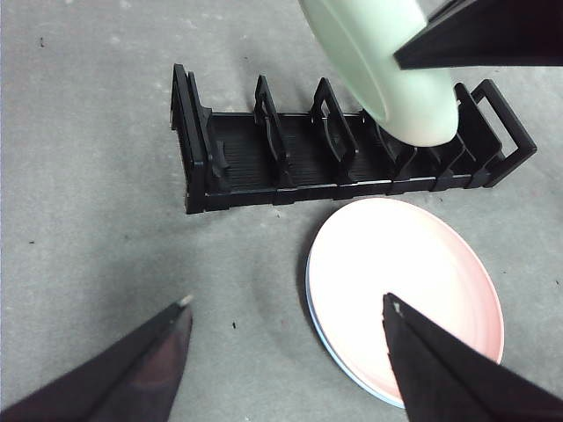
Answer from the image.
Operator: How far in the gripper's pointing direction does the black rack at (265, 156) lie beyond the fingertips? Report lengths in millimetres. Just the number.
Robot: 330
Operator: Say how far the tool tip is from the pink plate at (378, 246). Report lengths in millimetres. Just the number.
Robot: 320
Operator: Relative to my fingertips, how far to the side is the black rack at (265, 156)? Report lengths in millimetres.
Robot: left by 27
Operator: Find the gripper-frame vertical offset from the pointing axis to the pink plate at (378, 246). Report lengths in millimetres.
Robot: down by 114
